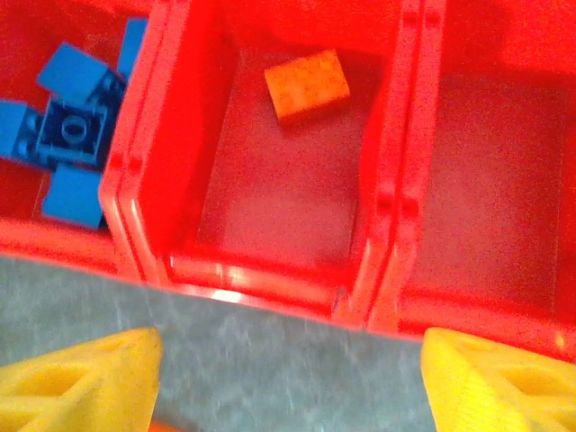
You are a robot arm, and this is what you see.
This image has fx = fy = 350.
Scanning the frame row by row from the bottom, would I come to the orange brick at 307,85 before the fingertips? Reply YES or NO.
NO.
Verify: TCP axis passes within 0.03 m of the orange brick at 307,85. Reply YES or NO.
NO.
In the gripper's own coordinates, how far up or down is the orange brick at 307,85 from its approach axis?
48 mm up.
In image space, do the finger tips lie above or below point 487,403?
Above.
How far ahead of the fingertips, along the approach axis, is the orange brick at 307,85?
162 mm forward.
